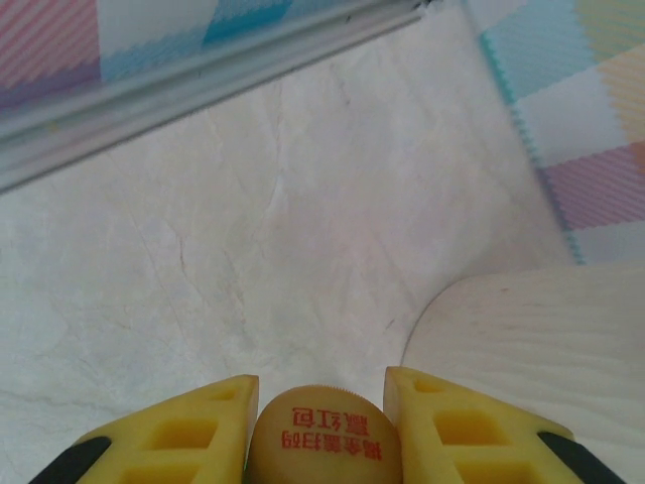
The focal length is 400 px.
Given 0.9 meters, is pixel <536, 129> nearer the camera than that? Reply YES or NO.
YES.

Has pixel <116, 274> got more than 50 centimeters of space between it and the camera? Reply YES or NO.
NO.

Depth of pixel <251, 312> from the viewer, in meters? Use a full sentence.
The camera is separated from pixel <251, 312> by 0.286 meters.

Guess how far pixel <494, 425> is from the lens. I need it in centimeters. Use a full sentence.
Seen from the camera, pixel <494, 425> lies at a depth of 6.6 centimeters.

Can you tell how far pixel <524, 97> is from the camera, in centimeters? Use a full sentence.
Measured from the camera, pixel <524, 97> is 44.9 centimeters away.

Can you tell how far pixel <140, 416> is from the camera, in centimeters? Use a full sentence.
From where the picture was taken, pixel <140, 416> is about 6.9 centimeters away.

